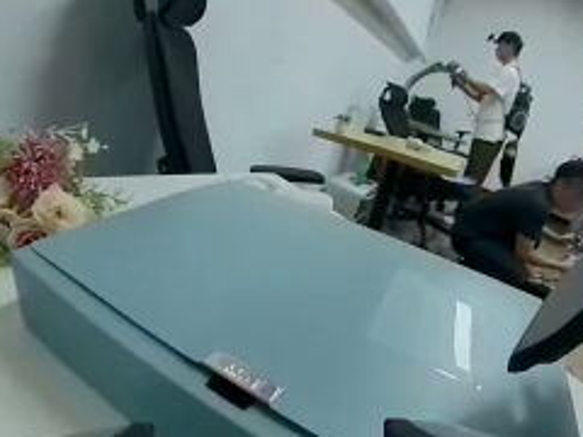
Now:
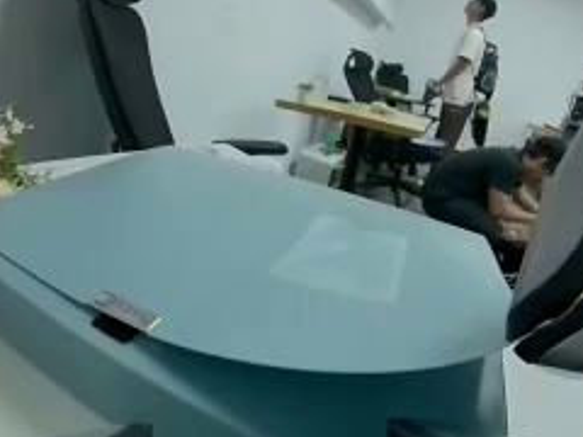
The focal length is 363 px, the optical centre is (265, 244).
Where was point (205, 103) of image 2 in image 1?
[244, 126]
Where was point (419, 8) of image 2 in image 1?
[453, 44]
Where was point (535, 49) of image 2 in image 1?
[567, 91]
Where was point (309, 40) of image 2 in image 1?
[348, 71]
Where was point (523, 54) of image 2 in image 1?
[555, 96]
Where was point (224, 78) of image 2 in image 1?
[265, 104]
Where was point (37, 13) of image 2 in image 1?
[96, 27]
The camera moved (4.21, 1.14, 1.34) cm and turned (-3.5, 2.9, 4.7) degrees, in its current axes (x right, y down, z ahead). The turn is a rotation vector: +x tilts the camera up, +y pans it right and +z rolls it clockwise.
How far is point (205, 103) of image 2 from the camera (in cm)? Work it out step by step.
Match in image 1: (244, 126)
Lens distortion: too large to triangulate
Depth ≈ 139.7 cm
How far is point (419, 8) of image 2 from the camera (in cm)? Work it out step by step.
Match in image 1: (453, 44)
Lens distortion: too large to triangulate
Depth ≈ 403.9 cm
